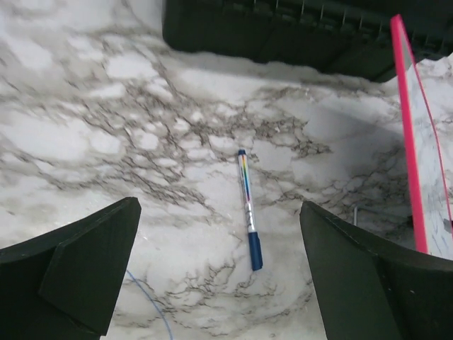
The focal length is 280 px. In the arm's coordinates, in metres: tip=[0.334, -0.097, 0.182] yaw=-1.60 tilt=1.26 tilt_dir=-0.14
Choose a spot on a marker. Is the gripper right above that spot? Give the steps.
Marker: at (253, 240)
Where the gripper would land: (173, 244)
Gap right in the image ≈ 0.090 m
Gap up in the image ≈ 0.007 m
Image right, in the arm's axes = (cos(yaw), sin(yaw)) = (cos(-1.60), sin(-1.60)) = (-0.029, -1.000)
Image up, in the arm's axes = (-sin(yaw), cos(yaw)) = (1.000, -0.029)
Move = gap right * image right + gap up * image up = 0.090 * (-0.029, -1.000) + 0.007 * (1.000, -0.029) = (0.004, -0.090) m
Goal = tip + move = (0.334, -0.097) + (0.004, -0.090) = (0.338, -0.187) m
Length of the move = sqrt(0.004^2 + (-0.090)^2) = 0.090 m
Lined up (within 0.02 m)? 0.090 >= 0.02, so no
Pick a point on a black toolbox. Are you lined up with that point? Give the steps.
Black toolbox: at (342, 37)
Where the gripper would land: (173, 244)
Gap right in the image ≈ 0.170 m
Gap up in the image ≈ 0.236 m
Image right, in the arm's axes = (cos(yaw), sin(yaw)) = (cos(-1.60), sin(-1.60)) = (-0.029, -1.000)
Image up, in the arm's axes = (-sin(yaw), cos(yaw)) = (1.000, -0.029)
Move = gap right * image right + gap up * image up = 0.170 * (-0.029, -1.000) + 0.236 * (1.000, -0.029) = (0.231, -0.177) m
Goal = tip + move = (0.334, -0.097) + (0.231, -0.177) = (0.565, -0.274) m
Length of the move = sqrt(0.231^2 + (-0.177)^2) = 0.291 m
Lined up (within 0.02 m)? 0.291 >= 0.02, so no
